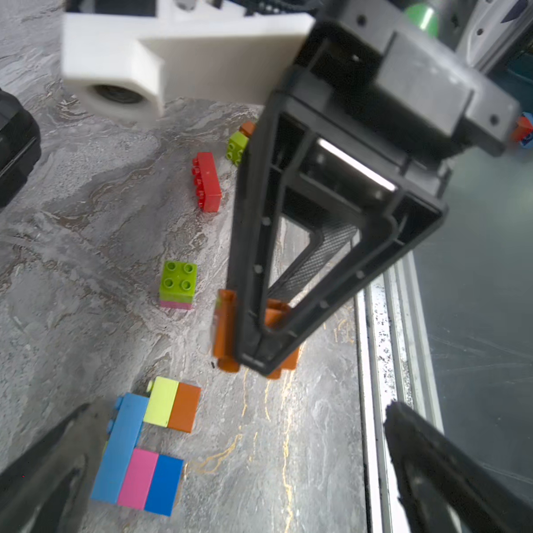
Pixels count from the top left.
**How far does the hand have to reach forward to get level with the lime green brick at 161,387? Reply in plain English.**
10.5 centimeters more.

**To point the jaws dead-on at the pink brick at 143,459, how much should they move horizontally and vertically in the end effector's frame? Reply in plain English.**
Move 7.4 centimeters left and 13.5 centimeters down to align with the pink brick at 143,459.

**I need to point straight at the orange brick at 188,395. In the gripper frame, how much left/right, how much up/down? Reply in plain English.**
The in-plane displacement from the gripper axis to the orange brick at 188,395 amounts to 4.6 centimeters left and 11.7 centimeters down.

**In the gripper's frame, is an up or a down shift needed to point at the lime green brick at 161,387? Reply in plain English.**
For pointing at the lime green brick at 161,387, the required vertical shift in the gripper frame is down.

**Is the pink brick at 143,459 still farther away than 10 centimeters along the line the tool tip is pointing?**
No

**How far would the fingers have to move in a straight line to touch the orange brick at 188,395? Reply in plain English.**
16.3 centimeters, roughly.

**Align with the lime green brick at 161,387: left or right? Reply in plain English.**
The lime green brick at 161,387? left.

